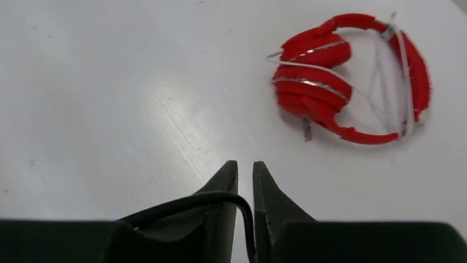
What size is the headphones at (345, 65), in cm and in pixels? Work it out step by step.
Actual span ≈ 15.8 cm
Edge pixels: (332, 18), (369, 144)
Span in pixels = √((369 − 332)² + (144 − 18)²) = 131 px
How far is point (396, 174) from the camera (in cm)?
39.0
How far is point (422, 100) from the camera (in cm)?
38.6
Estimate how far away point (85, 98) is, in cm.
40.2
